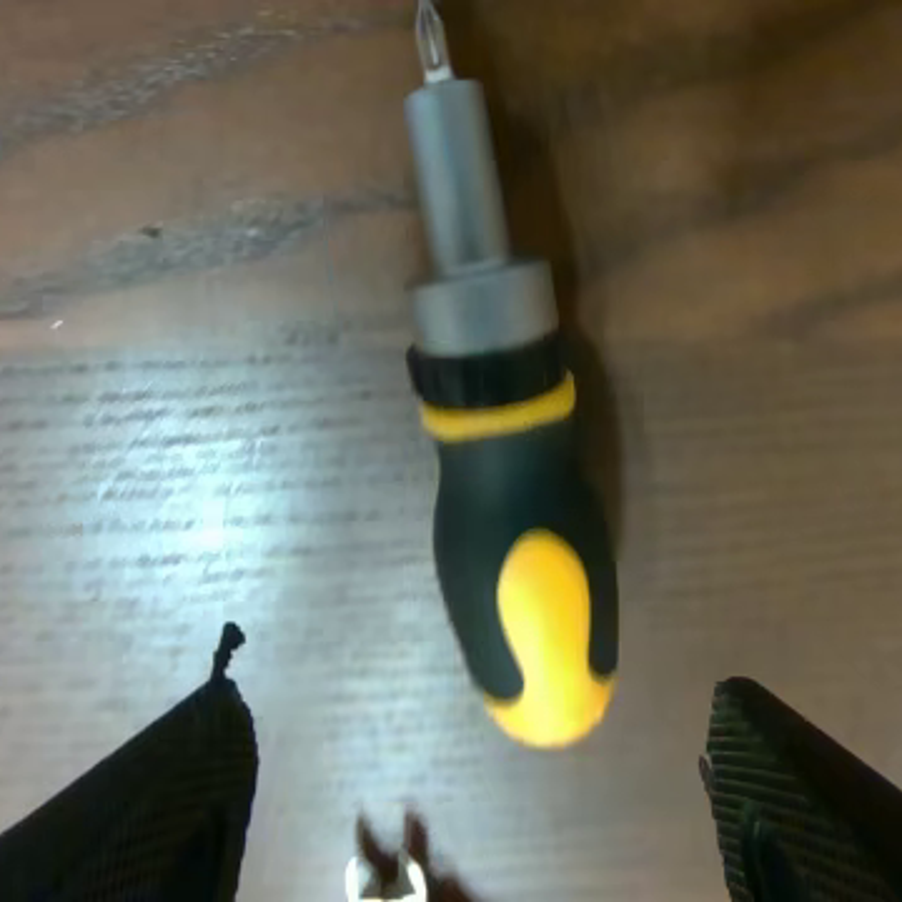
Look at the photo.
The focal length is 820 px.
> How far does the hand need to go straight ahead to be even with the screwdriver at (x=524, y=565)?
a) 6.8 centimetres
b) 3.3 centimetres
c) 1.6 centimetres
b
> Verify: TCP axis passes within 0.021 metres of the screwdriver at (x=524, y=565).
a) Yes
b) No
a
